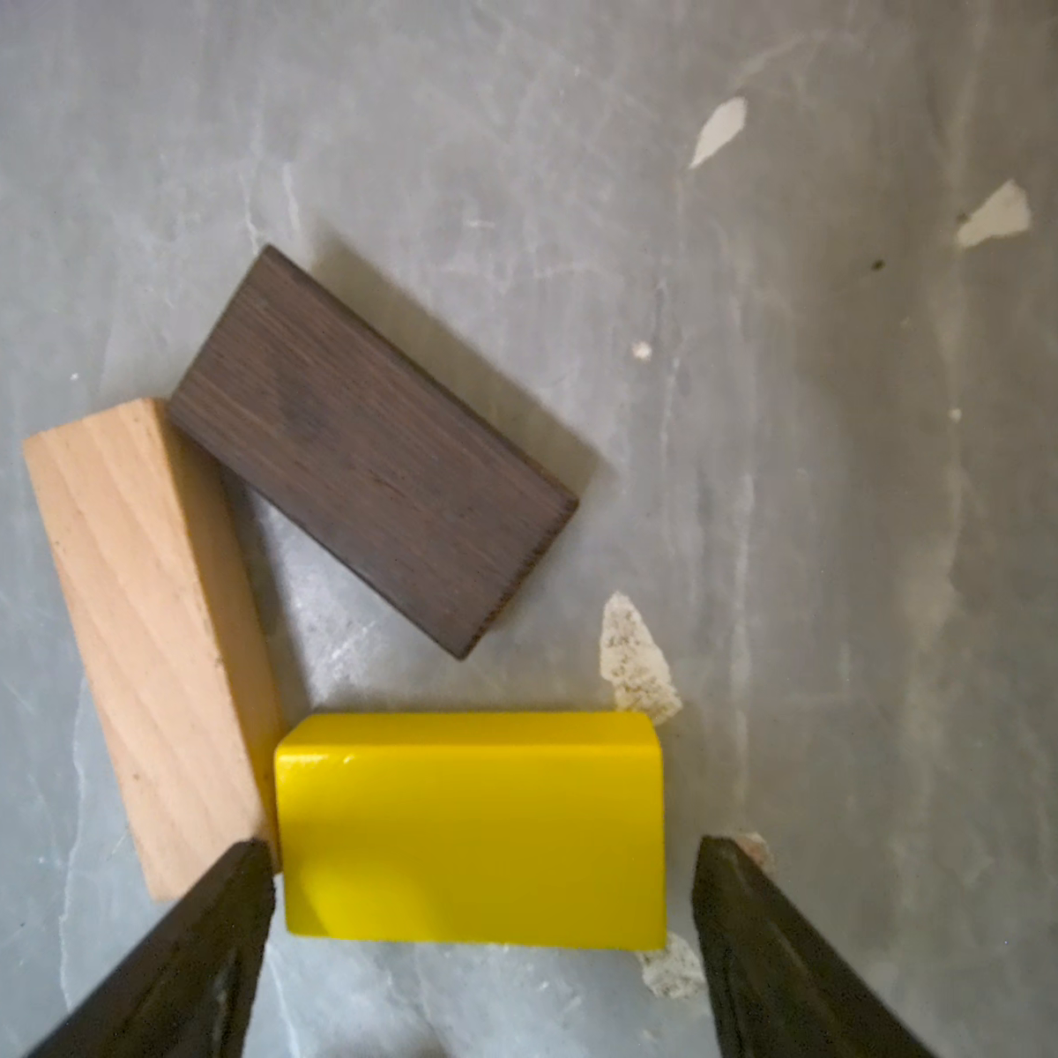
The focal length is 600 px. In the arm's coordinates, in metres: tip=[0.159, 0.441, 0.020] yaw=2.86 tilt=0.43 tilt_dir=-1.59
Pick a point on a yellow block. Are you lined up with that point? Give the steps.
Yellow block: pixel (456, 824)
Where the gripper would land: (475, 872)
Error right in the picture ≈ -0.003 m
Error up in the picture ≈ 0.010 m
Picture right, in the arm's axes = (cos(yaw), sin(yaw)) = (cos(2.86), sin(2.86)) = (-0.961, 0.278)
Picture up, in the arm's axes = (-sin(yaw), cos(yaw)) = (-0.278, -0.961)
Move = error right × picture right + error up × picture up = -0.003 × (-0.961, 0.278) + 0.010 × (-0.278, -0.961) = (0.000, -0.010) m
Goal = tip + move = (0.159, 0.441) + (0.000, -0.010) = (0.159, 0.431) m
Length of the move = √(0.000² + (-0.010)²) = 0.010 m
Lined up (within 0.02 m)? 0.010 < 0.02, so yes
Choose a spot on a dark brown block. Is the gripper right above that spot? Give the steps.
Dark brown block: pixel (438, 512)
Where the gripper would land: (475, 872)
Error right in the picture ≈ -0.005 m
Error up in the picture ≈ 0.054 m
Picture right, in the arm's axes = (cos(yaw), sin(yaw)) = (cos(2.86), sin(2.86)) = (-0.961, 0.278)
Picture up, in the arm's axes = (-sin(yaw), cos(yaw)) = (-0.278, -0.961)
Move = error right × picture right + error up × picture up = -0.005 × (-0.961, 0.278) + 0.054 × (-0.278, -0.961) = (-0.010, -0.053) m
Goal = tip + move = (0.159, 0.441) + (-0.010, -0.053) = (0.149, 0.388) m
Length of the move = √((-0.010)² + (-0.053)²) = 0.054 m
Lined up (within 0.02 m)? 0.054 ≥ 0.02, so no
